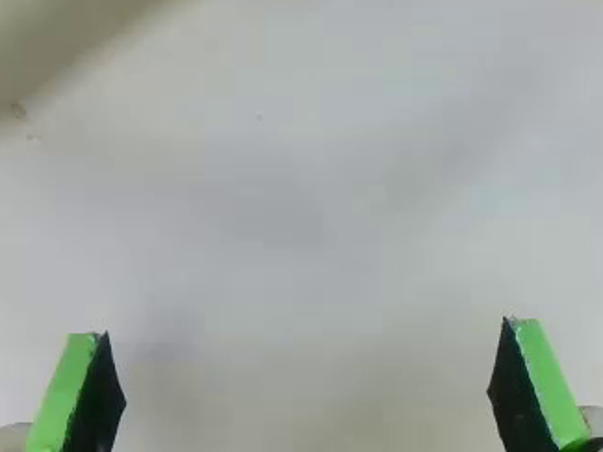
The distance from the camera to pixel [555, 154] is 9.2 in.
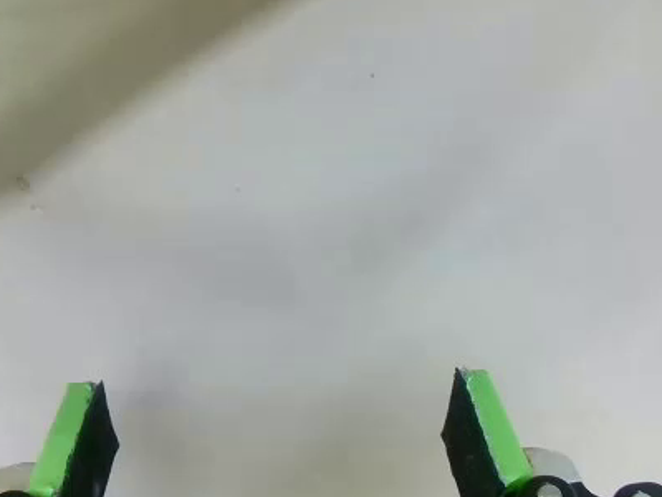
The distance from the camera to the table at pixel [401, 158] is 9.6 in.
